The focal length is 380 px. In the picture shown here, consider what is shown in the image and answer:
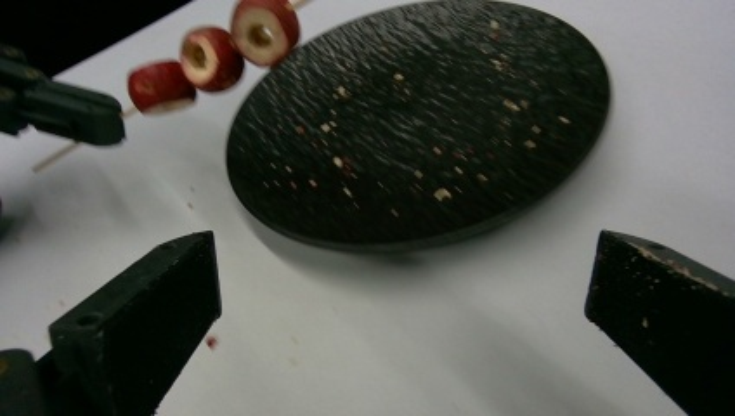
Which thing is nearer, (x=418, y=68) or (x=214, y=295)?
(x=214, y=295)

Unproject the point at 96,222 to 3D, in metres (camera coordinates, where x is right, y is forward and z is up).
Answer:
(-0.180, 0.249, -0.010)

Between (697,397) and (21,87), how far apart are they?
285 millimetres

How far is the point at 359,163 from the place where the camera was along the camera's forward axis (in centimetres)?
20.4

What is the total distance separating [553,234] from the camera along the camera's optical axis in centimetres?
16.3

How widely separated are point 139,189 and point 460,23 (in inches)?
9.66

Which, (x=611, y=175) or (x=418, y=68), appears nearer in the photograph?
(x=611, y=175)

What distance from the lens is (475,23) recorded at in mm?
243

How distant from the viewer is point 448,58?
9.37 inches

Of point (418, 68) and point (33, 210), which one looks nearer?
point (418, 68)

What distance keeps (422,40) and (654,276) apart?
223 mm

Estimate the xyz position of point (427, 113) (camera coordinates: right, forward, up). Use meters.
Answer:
(0.034, 0.215, 0.054)

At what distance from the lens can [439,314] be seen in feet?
0.504

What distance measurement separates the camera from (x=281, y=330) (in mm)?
166

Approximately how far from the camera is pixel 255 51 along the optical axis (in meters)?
0.173

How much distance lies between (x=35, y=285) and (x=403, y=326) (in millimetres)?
225

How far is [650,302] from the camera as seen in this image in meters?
0.071

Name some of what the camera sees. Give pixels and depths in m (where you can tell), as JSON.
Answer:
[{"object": "plate", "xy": [484, 111], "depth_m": 0.203}, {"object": "rings", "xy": [212, 54]}]
